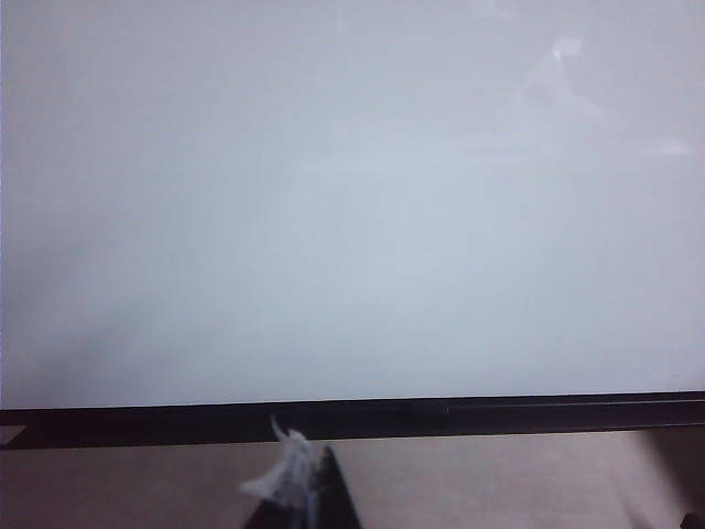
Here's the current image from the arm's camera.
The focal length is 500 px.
**Question:** Quick one: depth of the surface at (x=469, y=234)? Use inches.
**Answer:** 13.8 inches

**Question:** What's the additional depth of the surface at (x=575, y=419) compared with the surface at (x=525, y=501)? Use inches.
**Answer:** 2.7 inches

**Question:** Which is farther away in this picture, the surface at (x=243, y=138) or the surface at (x=164, y=379)?
**Answer:** the surface at (x=164, y=379)

**Question:** For this image, determine the depth of the surface at (x=177, y=222). Use inches.
**Answer:** 13.3 inches

**Question:** Estimate how far from the lens the surface at (x=269, y=431) is. Use inches.
**Answer:** 15.0 inches

**Question:** Using depth, how far is the surface at (x=164, y=379) from the surface at (x=469, y=234)? Use inches.
**Answer:** 10.2 inches

